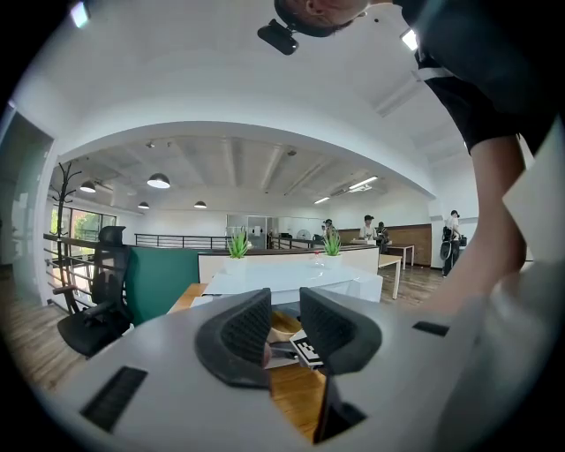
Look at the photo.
In this picture, how far from the camera is the spot at [206, 184]? Use meters. Round it. Tell me briefly. Looks like 5.1 m.
Guess how far the spot at [357, 139] is from the lens. Use meters. Round it. Tell me briefly. It's about 1.5 m away.
In this picture, how far from the camera is the spot at [273, 182]? Use meters. Round it. Tell me briefly. Depth: 5.6 m.
Give an estimate of the distance between the spot at [362, 135] and the spot at [273, 182]. Use meters. Round it. Tell me briefly. They're about 4.4 m apart.
How much distance separates the camera from the spot at [303, 103]? Use meters. Round it. Tell me briefly. Close to 1.3 m.
Give me the direct distance from the spot at [245, 220] to the spot at [303, 103]. Use meters. Round it. Tell me briefly. Roughly 5.0 m in a straight line.
Guess how far the spot at [362, 135] is from the lens. Use meters. Round it. Tell me briefly. It's 1.5 m away.
Estimate the real-world distance between the spot at [357, 139] and the spot at [184, 224]. Use meters. Round it. Tell me briefly. That's roughly 6.6 m.
